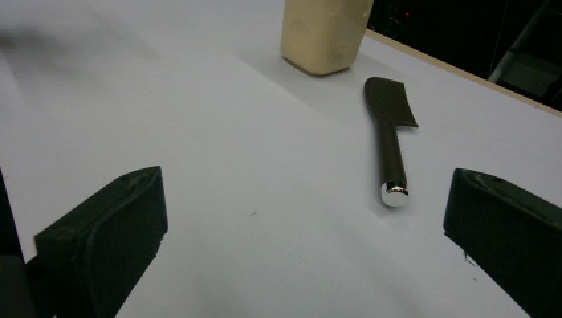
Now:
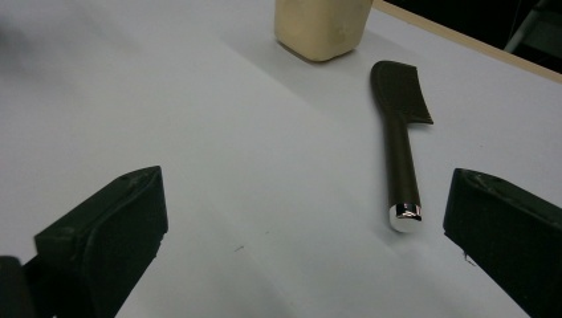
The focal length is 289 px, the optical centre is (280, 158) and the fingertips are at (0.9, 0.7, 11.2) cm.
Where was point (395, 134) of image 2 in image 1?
[385, 133]
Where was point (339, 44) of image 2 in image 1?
[337, 61]
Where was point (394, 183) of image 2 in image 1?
[384, 167]
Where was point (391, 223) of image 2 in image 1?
[382, 199]
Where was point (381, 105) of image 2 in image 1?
[373, 111]
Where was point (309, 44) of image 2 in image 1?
[311, 59]
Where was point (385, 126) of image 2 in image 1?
[376, 127]
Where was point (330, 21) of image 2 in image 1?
[330, 41]
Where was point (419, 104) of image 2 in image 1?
[406, 111]
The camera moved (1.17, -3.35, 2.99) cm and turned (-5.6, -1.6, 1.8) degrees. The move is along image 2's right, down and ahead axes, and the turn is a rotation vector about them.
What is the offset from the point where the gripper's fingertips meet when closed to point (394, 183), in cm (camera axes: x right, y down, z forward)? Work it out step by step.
Same point in image 1: (384, 167)
Lens distortion: small
Without the rotation = (384, 167) rotated by (5.6, 1.6, -1.8) degrees = (393, 135)
Parallax in y = 135 - 183 = -48 px
Pixels from centre = 135 - 158 = -23 px
Depth = (focal length · move down - pixels from centre · move ahead) / parallax = (289 · (-3.35) - (-23) · 2.99) / (-48) = (-968.15 - (-68.77)) / (-48) = -899.38 / (-48) = 18.7 cm
Right of the camera = (x - centre x) · depth / focal length = (394 - 280) · 18.7 / 289 = 7.4 cm
Down from the camera = (y - centre y) · depth / focal length = (183 - 158) · 18.7 / 289 = 1.6 cm
Offset = (right, down, depth) - fingertips = (7.4, 1.6, 18.7) - (0.9, 0.7, 11.2) = (6.5, 0.9, 7.5) cm
Between the fingers? no
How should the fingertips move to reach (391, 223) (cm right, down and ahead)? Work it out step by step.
Same point in image 1: (382, 199)
Lens distortion: small
Without the rotation = (382, 199) rotated by (5.6, 1.6, -1.8) degrees = (391, 167)
Parallax in y = 167 - 223 = -56 px
Pixels from centre = 167 - 158 = 9 px
Depth = (focal length · move down - pixels from centre · move ahead) / parallax = (289 · (-3.35) - 9 · 2.99) / (-56) = (-968.15 - 26.91) / (-56) = -995.06 / (-56) = 17.8 cm
Right of the camera = (x - centre x) · depth / focal length = (391 - 280) · 17.8 / 289 = 6.8 cm
Down from the camera = (y - centre y) · depth / focal length = (223 - 158) · 17.8 / 289 = 4.0 cm
Offset = (right, down, depth) - fingertips = (6.8, 4.0, 17.8) - (0.9, 0.7, 11.2) = (5.9, 3.3, 6.6) cm
Between the fingers? no
